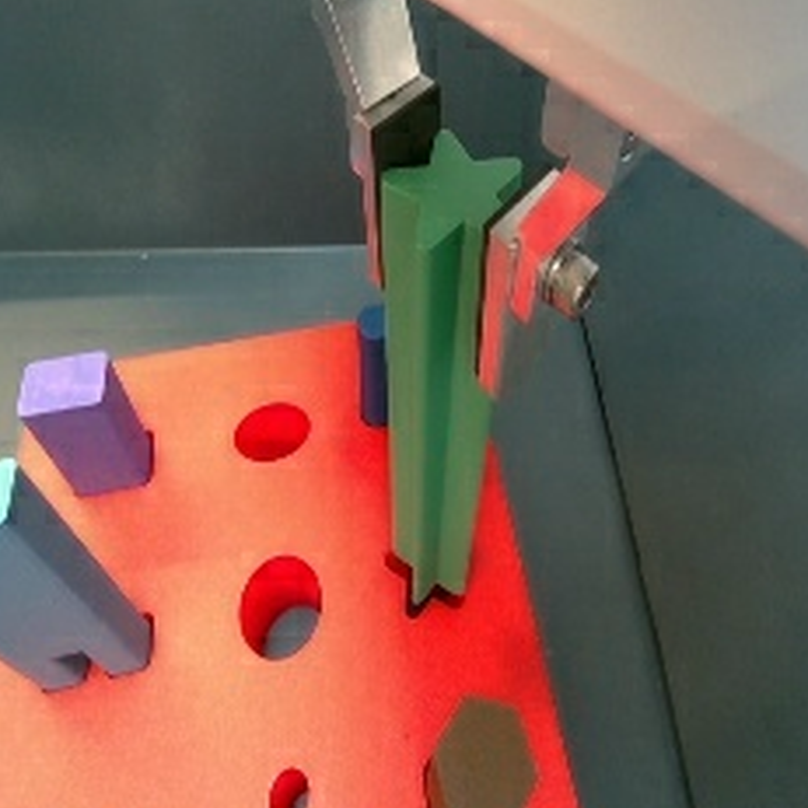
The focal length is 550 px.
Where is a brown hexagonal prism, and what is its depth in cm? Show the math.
Position in the image: (484, 771)
Endpoints: (436, 756), (527, 801)
Size in pixels = √((527 − 436)² + (801 − 756)²) = 102 px
Physical size ≈ 2.9 cm
Depth = focal length × physical size ÷ size in pixels = 550 × 2.9 ÷ 102 = 15.6 cm
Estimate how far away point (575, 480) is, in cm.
32.8
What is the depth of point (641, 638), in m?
0.289
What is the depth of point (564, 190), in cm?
10.9
